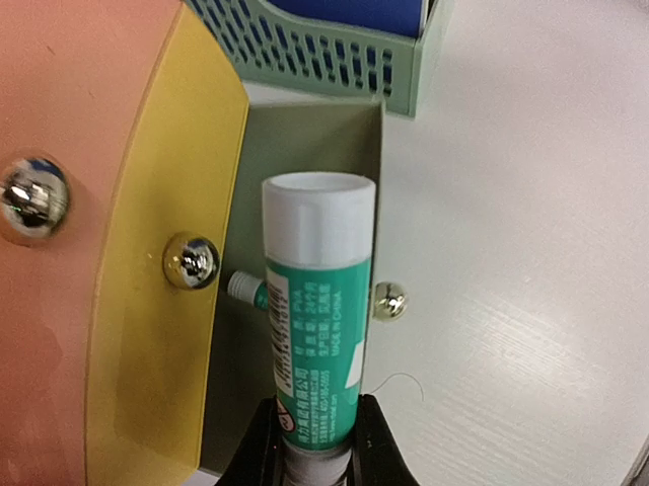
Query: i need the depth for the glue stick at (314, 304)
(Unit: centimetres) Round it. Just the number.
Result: 5
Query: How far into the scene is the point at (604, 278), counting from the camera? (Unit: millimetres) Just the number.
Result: 210
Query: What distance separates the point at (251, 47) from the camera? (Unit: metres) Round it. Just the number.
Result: 0.27
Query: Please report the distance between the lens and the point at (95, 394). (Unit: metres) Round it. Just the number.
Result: 0.09
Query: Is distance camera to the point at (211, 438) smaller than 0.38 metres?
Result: Yes
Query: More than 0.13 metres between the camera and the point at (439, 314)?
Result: Yes
